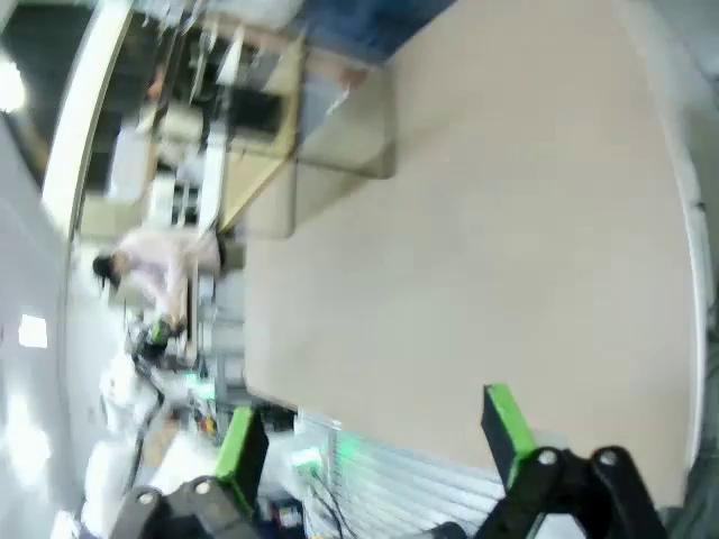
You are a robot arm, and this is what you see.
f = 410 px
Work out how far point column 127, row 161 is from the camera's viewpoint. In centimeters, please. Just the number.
63.3
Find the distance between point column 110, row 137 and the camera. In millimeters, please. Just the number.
4847
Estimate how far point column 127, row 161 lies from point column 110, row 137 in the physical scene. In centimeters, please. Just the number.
557.9
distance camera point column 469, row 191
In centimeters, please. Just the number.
44.8
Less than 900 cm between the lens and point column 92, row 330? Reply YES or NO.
YES.
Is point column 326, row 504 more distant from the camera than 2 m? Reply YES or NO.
NO.
